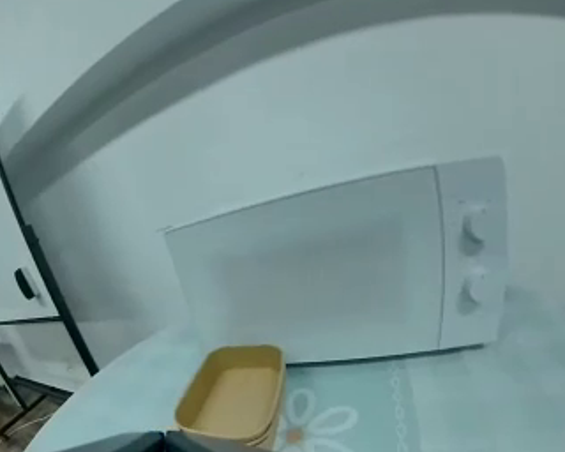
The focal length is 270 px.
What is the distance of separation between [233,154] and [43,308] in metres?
0.79

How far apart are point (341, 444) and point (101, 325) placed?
1178 mm

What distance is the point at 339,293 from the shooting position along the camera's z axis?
36.1cm

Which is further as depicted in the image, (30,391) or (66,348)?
(30,391)

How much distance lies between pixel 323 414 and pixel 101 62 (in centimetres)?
89.1

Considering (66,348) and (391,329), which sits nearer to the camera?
(391,329)

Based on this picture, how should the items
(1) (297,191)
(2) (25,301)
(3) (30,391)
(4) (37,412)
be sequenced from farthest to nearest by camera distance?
(3) (30,391), (4) (37,412), (2) (25,301), (1) (297,191)

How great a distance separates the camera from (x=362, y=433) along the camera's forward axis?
0.855ft

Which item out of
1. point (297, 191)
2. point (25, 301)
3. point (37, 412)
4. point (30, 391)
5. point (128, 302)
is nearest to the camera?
point (297, 191)

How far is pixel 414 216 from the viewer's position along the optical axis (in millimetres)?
338

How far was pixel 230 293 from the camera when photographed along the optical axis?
37.2 cm

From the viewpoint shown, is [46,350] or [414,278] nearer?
[414,278]

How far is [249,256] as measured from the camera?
0.36 meters

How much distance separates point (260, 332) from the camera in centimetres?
37.9

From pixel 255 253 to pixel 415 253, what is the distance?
0.20m

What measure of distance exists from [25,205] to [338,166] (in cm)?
131.4

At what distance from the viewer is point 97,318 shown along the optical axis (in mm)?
971

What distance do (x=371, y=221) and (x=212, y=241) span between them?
7.86 inches

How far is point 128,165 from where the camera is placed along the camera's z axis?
2.572 ft

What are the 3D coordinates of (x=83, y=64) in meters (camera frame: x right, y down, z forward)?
(-0.469, -0.481, 0.578)

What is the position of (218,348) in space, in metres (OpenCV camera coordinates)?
(-0.091, 0.187, 0.376)

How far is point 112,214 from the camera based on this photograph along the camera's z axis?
836 millimetres

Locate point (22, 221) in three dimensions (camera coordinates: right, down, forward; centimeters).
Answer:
(-75.1, -7.1, 56.4)
